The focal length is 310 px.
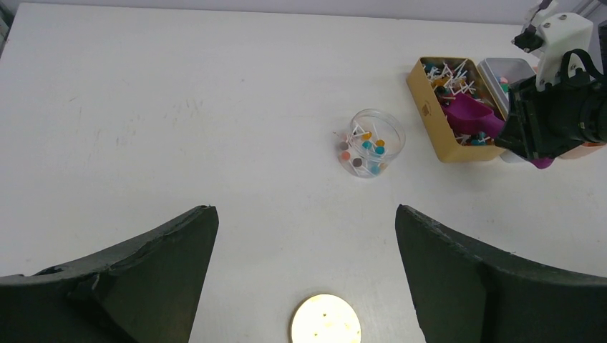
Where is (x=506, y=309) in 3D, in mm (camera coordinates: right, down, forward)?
(42, 29, 65)

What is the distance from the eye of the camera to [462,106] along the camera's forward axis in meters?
0.510

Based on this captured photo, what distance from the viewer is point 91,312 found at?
0.065 meters

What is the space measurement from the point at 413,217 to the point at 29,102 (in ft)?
1.793

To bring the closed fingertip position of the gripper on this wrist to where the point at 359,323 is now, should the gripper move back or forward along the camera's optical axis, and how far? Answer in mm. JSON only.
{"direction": "forward", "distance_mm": 216}

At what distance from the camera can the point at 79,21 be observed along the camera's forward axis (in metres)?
0.519

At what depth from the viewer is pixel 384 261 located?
41.1 cm

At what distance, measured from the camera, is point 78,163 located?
0.403 metres

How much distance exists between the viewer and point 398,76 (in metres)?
0.589

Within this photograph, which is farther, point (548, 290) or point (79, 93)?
point (79, 93)

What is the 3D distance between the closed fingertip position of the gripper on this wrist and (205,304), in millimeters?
266

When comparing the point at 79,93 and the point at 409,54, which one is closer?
the point at 79,93

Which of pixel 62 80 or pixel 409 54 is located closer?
pixel 62 80

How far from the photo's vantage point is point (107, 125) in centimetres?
43.6

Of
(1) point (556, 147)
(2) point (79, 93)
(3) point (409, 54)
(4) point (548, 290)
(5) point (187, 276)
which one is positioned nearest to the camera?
(4) point (548, 290)

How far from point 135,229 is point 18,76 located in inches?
12.20

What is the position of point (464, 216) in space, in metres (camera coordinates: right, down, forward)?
(0.238, 0.063, 0.467)

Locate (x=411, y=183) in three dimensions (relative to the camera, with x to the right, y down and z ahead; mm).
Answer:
(160, 14, 479)

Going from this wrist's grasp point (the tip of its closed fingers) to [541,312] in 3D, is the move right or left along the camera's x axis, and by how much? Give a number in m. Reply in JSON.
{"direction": "right", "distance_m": 0.044}

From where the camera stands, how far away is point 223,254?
381 millimetres

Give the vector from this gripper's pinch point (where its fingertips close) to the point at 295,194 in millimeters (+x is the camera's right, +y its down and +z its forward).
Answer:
(-16, 10, 286)

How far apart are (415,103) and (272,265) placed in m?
0.384

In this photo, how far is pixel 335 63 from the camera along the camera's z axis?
0.576 m

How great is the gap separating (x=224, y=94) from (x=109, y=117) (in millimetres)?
167

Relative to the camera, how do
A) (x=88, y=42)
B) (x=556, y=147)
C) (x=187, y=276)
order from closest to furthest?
(x=187, y=276)
(x=556, y=147)
(x=88, y=42)

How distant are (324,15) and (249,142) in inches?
13.89

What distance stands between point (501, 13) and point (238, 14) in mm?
602
